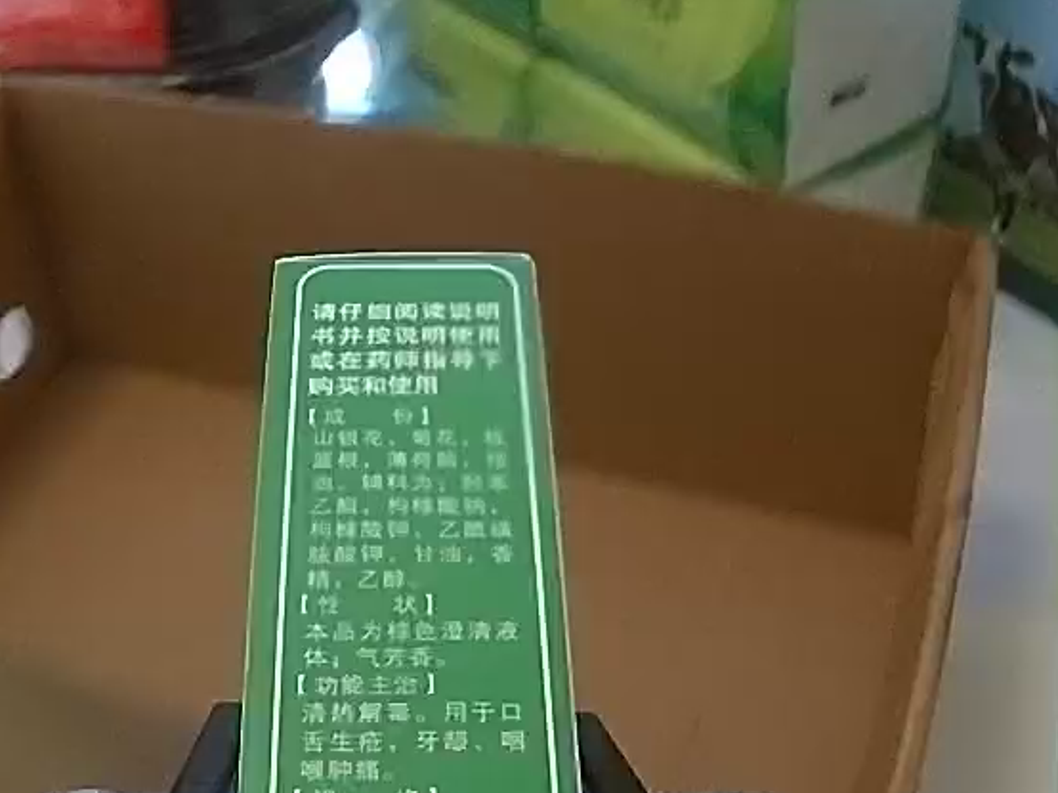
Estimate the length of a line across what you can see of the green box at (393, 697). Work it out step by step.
Actual size ≈ 2.6 cm
Endpoints: (245, 697), (571, 697)
Size in pixels = 571 - 245 = 326 px
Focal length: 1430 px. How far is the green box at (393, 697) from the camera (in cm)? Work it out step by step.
Distance = focal length × actual size / size in pixels = 1430 × 2.6 / 326 = 11.4 cm
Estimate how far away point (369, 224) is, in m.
0.449
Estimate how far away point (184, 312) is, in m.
0.508
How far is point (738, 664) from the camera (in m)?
0.425
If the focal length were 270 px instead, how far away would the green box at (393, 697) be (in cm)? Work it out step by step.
Distance = focal length × actual size / size in pixels = 270 × 2.6 / 326 = 2.2 cm
